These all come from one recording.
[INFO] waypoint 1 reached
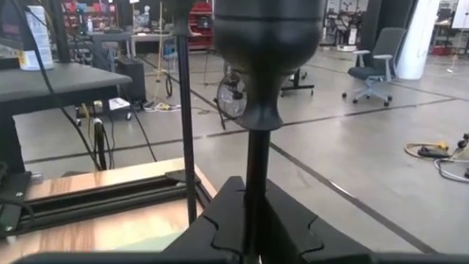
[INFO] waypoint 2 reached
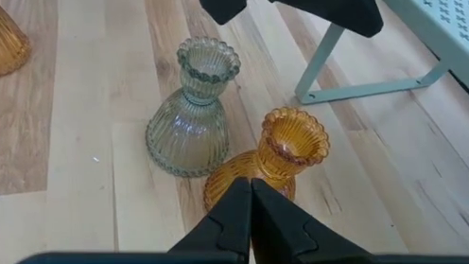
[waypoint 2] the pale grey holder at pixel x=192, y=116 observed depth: 0.21m
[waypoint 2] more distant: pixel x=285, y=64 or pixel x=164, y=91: Pixel x=285, y=64
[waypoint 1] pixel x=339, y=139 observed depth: 3.01m
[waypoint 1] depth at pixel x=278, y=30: 0.08m
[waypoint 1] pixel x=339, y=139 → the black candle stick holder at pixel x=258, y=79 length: 3.10m
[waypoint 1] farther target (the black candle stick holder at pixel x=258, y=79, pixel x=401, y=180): Pixel x=401, y=180
